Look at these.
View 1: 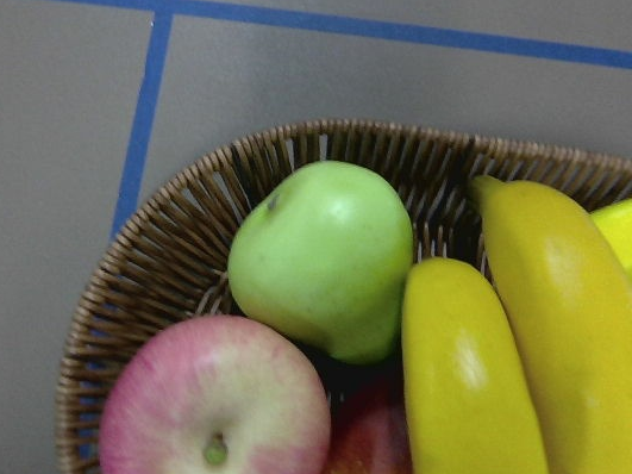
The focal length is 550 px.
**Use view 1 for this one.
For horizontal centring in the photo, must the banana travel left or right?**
left

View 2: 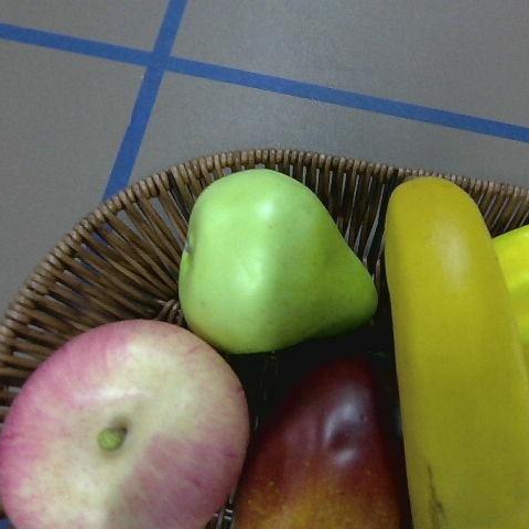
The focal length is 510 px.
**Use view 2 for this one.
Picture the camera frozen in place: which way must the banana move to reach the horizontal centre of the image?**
left

